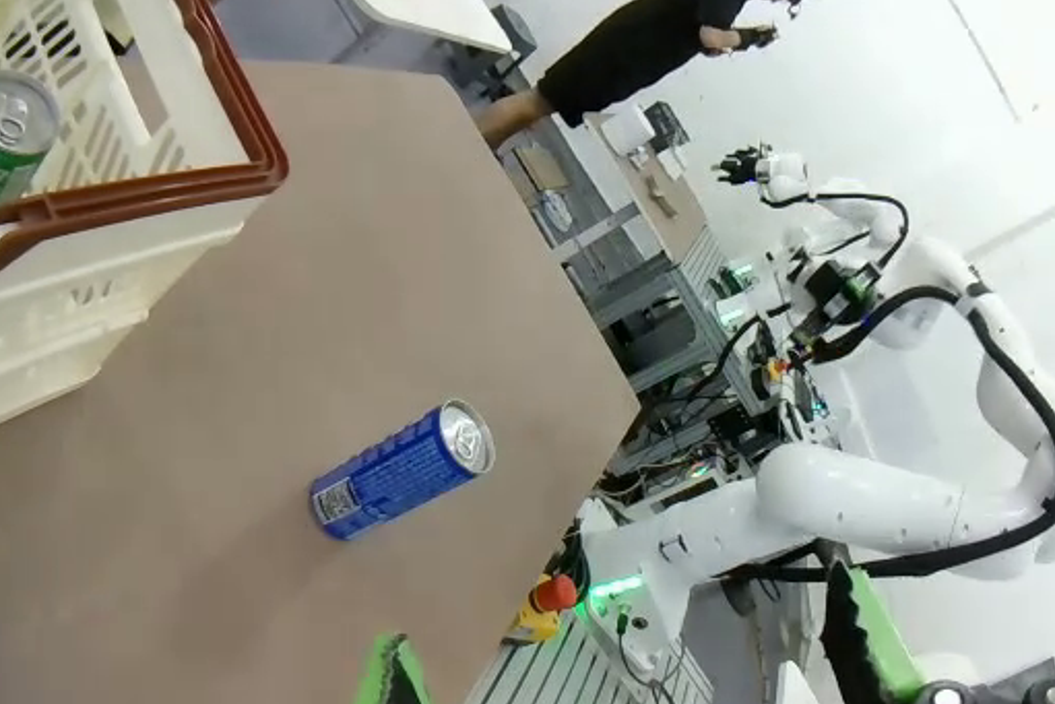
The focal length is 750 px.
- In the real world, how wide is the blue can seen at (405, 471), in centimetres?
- 4.9 cm
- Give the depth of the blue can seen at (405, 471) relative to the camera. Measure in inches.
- 18.6 in
